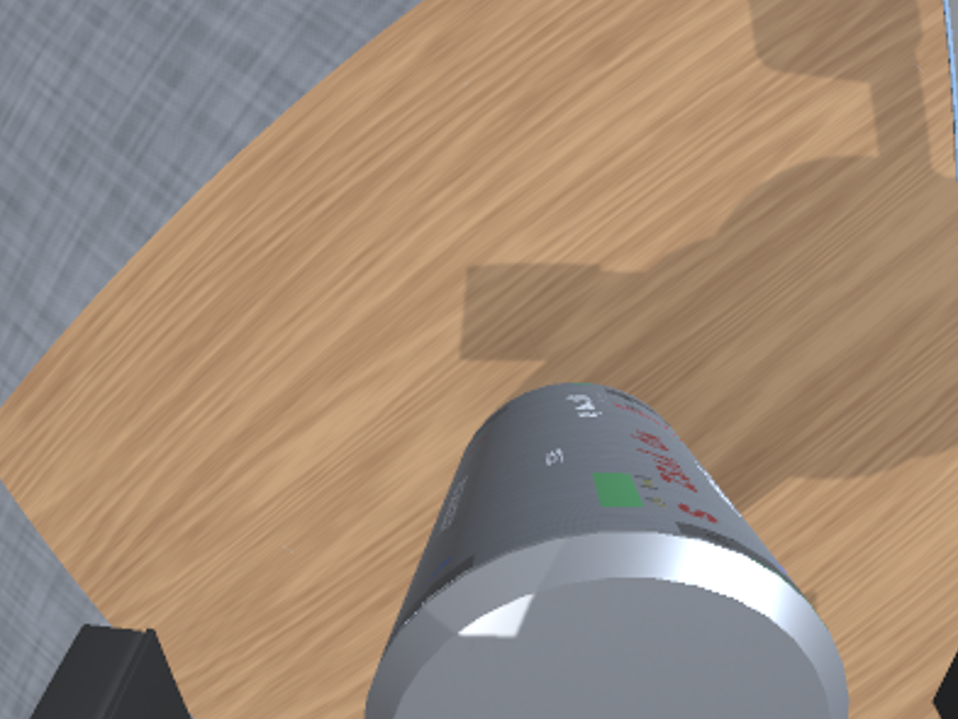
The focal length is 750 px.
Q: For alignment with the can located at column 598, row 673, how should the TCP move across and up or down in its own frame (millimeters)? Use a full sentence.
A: Lining up the fingers on the can located at column 598, row 673 means moving them 2 millimeters right and 6 millimeters up.
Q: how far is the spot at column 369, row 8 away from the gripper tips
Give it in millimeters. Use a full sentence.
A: Measured from the fingertips, the spot at column 369, row 8 is 182 millimeters away.
